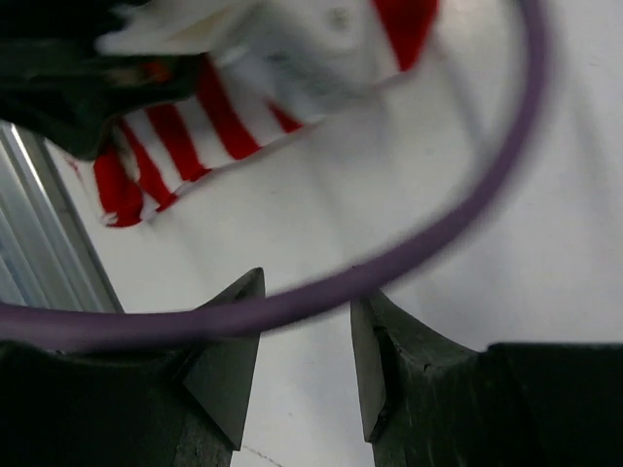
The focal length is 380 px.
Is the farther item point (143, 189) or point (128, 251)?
point (128, 251)

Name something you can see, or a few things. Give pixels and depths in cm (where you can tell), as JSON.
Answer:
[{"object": "purple cable", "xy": [438, 243]}, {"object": "sock", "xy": [185, 126], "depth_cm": 19.9}]

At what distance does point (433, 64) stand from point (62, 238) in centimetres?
25.2

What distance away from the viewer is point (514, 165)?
165 millimetres

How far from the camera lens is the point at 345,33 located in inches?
4.10

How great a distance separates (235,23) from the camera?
0.328 ft

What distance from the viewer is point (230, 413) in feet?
0.326

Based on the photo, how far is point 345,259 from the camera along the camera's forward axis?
0.199 metres

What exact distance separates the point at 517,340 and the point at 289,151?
14.5 centimetres

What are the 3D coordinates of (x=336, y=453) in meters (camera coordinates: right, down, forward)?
(0.011, 0.137, 0.234)

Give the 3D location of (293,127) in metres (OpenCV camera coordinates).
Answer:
(-0.012, -0.050, 0.184)

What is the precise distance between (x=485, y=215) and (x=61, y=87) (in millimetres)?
173

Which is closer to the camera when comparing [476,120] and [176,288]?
[476,120]

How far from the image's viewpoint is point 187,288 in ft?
0.774

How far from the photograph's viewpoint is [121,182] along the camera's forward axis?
21.6cm

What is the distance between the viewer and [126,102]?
0.146 m

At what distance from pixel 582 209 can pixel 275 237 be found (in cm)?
14.4

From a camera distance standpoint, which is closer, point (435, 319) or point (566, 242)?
point (566, 242)
